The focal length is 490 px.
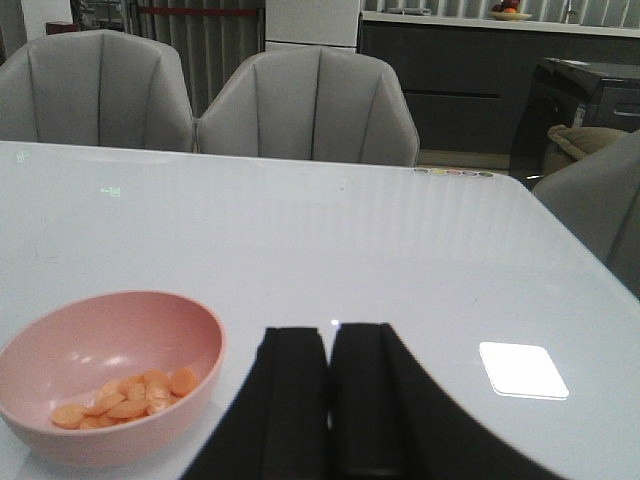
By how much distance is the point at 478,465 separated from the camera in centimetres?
6.7

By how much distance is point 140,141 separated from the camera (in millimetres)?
1152

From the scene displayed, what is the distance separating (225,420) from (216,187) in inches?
27.01

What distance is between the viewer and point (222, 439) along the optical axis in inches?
2.95

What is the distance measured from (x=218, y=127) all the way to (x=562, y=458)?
926 mm

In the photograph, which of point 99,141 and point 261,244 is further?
point 99,141

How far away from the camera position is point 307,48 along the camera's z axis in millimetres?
1187

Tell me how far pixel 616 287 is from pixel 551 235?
0.13 meters

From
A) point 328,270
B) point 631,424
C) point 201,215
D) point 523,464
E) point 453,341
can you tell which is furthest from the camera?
point 201,215

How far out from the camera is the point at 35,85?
3.677 feet

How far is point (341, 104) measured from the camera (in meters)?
1.14

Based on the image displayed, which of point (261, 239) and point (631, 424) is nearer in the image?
point (631, 424)

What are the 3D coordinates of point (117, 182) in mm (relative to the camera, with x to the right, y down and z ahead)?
(-300, -69, 744)

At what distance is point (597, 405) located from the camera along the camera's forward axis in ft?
1.23

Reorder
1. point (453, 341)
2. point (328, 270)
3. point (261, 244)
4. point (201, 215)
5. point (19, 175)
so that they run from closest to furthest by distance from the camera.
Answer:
point (453, 341)
point (328, 270)
point (261, 244)
point (201, 215)
point (19, 175)

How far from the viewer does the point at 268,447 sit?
7.5 centimetres

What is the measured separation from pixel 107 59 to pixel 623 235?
1.11 m

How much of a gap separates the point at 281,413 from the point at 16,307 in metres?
0.45

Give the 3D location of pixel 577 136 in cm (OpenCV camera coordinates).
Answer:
(84.9, -30.0, 161.9)

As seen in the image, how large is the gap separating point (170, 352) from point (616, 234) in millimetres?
697

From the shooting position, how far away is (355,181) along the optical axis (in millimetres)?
808

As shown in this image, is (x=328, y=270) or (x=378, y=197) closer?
(x=328, y=270)

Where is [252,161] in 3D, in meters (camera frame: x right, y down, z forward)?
(-0.114, -0.119, 0.871)
